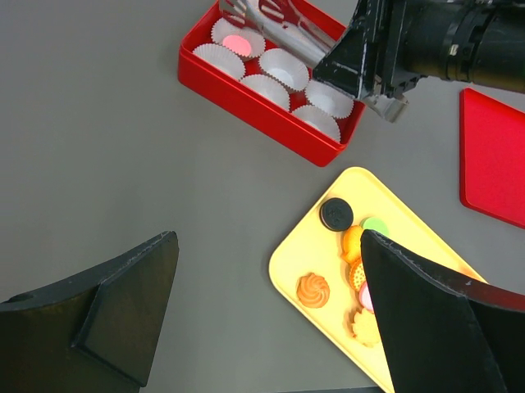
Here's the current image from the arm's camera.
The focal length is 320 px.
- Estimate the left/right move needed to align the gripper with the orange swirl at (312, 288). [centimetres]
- 5.4 cm right
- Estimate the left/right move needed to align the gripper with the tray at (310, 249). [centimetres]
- 5.4 cm right
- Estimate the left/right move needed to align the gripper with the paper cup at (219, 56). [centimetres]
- 7.0 cm left
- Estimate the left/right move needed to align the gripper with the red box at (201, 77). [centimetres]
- 8.7 cm left
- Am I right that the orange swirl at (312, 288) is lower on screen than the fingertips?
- yes
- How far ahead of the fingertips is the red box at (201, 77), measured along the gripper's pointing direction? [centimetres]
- 29.8 cm
